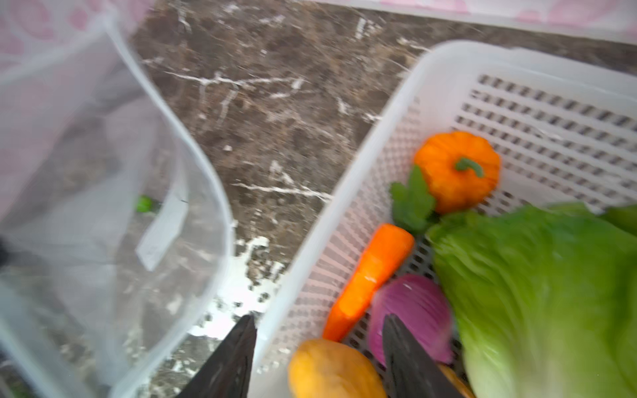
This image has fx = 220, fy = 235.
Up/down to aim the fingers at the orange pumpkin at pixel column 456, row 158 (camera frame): Up.
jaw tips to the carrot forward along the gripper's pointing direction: 0.111 metres.
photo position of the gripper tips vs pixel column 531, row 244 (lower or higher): Lower.
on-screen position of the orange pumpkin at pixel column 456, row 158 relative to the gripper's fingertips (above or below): Above.
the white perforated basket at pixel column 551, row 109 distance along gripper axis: 0.123 metres.
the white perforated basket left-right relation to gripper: Right.
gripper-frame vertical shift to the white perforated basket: Up by 0.067 metres.
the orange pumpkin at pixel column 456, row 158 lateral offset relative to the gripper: Right by 0.132 metres.
